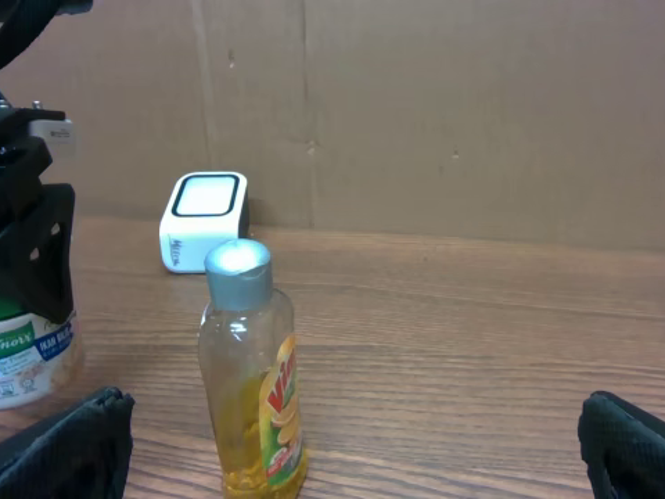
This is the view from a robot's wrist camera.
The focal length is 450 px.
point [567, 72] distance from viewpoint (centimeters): 50.4
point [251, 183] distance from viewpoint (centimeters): 65.6
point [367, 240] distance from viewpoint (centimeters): 61.4
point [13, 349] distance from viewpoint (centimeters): 25.0
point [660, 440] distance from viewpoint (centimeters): 6.8
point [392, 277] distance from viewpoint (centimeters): 52.0
